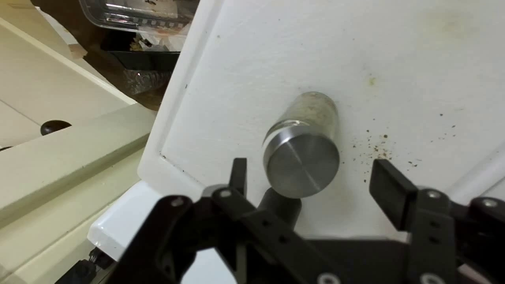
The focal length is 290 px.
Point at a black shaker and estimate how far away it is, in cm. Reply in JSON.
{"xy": [281, 205], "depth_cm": 27.0}
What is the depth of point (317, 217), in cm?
29.6
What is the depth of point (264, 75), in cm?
25.7
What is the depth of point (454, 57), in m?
0.205
